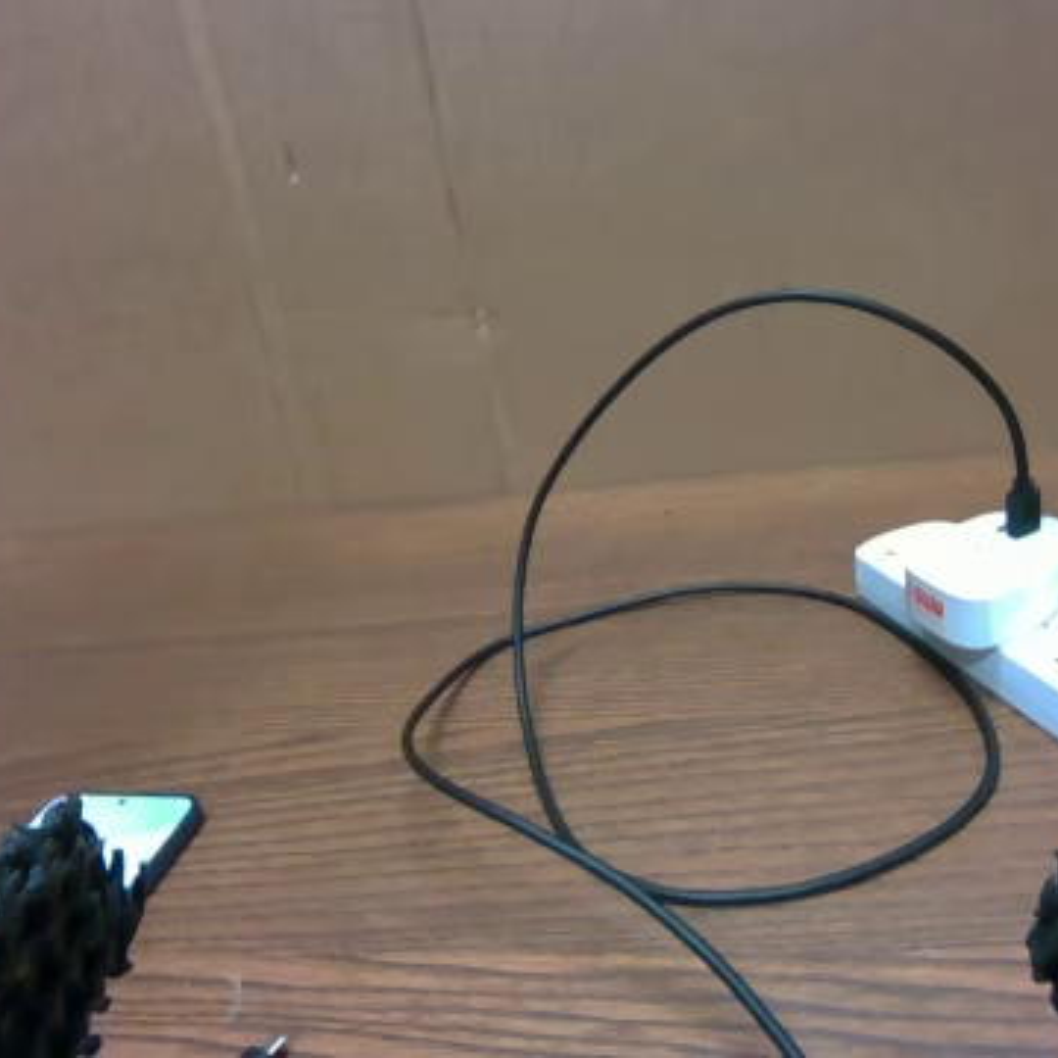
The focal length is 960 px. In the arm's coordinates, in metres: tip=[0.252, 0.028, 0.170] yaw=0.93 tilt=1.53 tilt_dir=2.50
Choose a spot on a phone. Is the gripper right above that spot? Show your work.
Phone: pixel (142, 824)
Where the gripper would land: below the picture
Gap right in the picture ≈ -0.218 m
Gap up in the picture ≈ 0.218 m
Picture right, in the arm's axes = (cos(yaw), sin(yaw)) = (cos(0.93), sin(0.93)) = (0.598, 0.802)
Picture up, in the arm's axes = (-sin(yaw), cos(yaw)) = (-0.802, 0.598)
Move = gap right × picture right + gap up × picture up = -0.218 × (0.598, 0.802) + 0.218 × (-0.802, 0.598) = (-0.305, -0.044) m
New position = tip + move = (0.252, 0.028) + (-0.305, -0.044) = (-0.053, -0.016) m
Distance to move = √((-0.305)² + (-0.044)²) = 0.308 m
Lined up (within 0.02 m)? 0.308 ≥ 0.02, so no
